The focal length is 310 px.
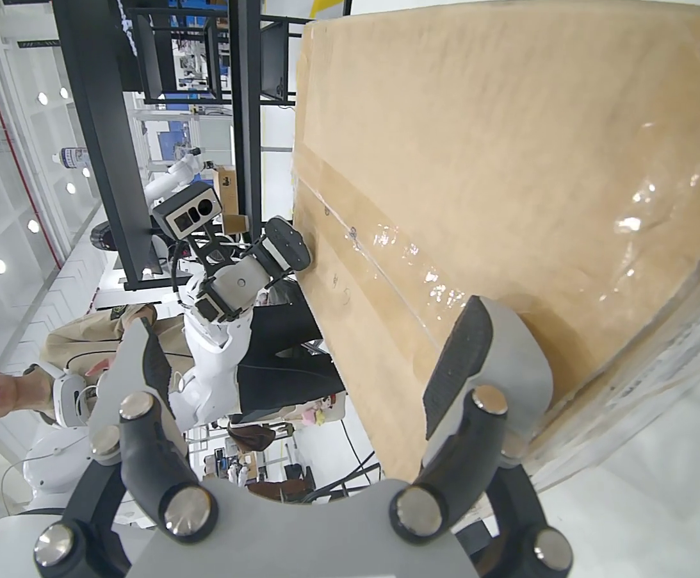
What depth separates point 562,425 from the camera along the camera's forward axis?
98mm

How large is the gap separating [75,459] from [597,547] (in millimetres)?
645

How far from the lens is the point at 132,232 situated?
2.293ft

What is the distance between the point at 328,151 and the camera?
0.210 meters

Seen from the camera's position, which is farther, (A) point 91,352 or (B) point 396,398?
(A) point 91,352

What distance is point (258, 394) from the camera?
93.6 centimetres

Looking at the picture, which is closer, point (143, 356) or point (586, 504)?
point (143, 356)

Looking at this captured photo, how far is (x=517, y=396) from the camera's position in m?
0.079

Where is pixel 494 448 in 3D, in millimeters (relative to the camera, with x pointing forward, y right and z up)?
(69, 31, -35)

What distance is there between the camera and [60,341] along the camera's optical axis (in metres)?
0.844

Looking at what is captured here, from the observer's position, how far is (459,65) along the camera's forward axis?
99mm

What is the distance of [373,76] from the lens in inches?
5.73

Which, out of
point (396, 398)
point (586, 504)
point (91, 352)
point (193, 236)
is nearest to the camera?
point (396, 398)

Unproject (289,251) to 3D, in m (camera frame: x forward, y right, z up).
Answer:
(0.306, -0.062, 0.034)

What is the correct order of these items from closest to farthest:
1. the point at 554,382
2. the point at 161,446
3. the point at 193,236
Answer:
the point at 161,446
the point at 554,382
the point at 193,236

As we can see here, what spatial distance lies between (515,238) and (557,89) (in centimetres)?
3.8

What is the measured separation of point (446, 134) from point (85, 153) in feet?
2.570

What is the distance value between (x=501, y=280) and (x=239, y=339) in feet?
1.579

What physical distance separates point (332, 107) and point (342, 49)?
1.23 inches

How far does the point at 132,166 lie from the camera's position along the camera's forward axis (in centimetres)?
74.0

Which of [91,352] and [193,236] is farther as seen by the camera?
[91,352]

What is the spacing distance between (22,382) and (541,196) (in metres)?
1.195

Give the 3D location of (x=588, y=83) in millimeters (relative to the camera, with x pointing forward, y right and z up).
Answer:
(69, 53, 45)
